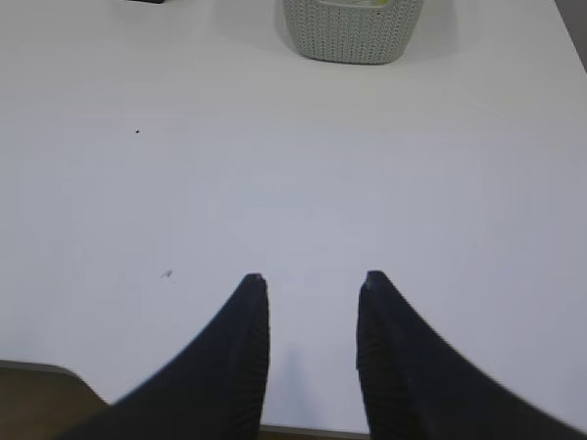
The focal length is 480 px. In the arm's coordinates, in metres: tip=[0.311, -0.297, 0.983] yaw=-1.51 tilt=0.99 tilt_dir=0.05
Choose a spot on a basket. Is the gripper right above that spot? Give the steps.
Basket: at (331, 28)
Spot straight below the gripper: (298, 410)
Error right in the image ~ 0.032 m
Error up in the image ~ 0.347 m
Image right, in the arm's axes = (cos(yaw), sin(yaw)) = (cos(-1.51), sin(-1.51)) = (0.061, -0.998)
Image up, in the arm's axes = (-sin(yaw), cos(yaw)) = (0.998, 0.061)
Move = error right * image right + error up * image up = 0.032 * (0.061, -0.998) + 0.347 * (0.998, 0.061) = (0.348, -0.011) m
Goal = tip + move = (0.311, -0.297) + (0.348, -0.011) = (0.659, -0.308) m
Length of the move = sqrt(0.348**2 + (-0.011)**2) = 0.348 m
Lined up (within 0.02 m)? 0.348 >= 0.02, so no
